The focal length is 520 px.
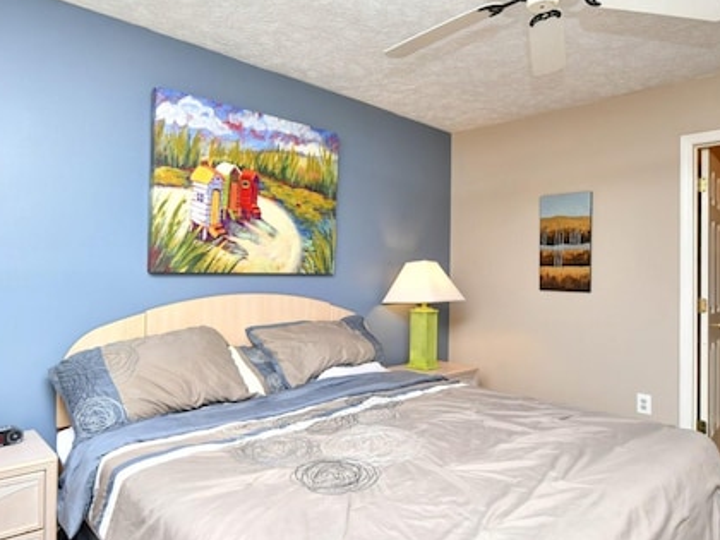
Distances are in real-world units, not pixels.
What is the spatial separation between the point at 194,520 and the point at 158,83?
2.10m

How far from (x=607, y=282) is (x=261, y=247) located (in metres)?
2.27

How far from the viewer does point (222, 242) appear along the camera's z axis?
281 centimetres

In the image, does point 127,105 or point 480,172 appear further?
point 480,172

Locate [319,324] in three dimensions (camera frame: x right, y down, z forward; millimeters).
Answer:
(-241, 317, 3047)

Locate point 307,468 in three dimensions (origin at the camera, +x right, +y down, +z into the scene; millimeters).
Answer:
(-162, 602, 1596)

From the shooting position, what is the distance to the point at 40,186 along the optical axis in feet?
7.23

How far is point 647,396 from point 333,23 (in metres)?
2.89

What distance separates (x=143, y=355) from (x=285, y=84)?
1813mm

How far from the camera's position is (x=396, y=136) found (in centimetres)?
387

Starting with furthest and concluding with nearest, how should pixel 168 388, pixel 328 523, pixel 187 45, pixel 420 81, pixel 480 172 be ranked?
pixel 480 172
pixel 420 81
pixel 187 45
pixel 168 388
pixel 328 523

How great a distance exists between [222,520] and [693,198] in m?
3.20

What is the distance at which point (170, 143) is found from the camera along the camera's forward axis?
257 centimetres

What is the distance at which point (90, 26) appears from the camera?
7.60 ft

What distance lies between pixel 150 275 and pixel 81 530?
1.15m

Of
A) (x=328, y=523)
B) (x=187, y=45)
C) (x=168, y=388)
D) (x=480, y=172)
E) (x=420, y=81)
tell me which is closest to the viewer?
(x=328, y=523)

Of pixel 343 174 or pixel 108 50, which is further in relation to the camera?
pixel 343 174

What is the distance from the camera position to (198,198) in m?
2.70

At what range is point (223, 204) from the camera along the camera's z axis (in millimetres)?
2798

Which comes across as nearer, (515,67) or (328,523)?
(328,523)

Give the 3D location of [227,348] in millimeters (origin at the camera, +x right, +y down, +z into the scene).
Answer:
(-651, 381, 2517)

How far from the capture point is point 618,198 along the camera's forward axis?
3.49m

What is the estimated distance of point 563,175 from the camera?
3.73 meters
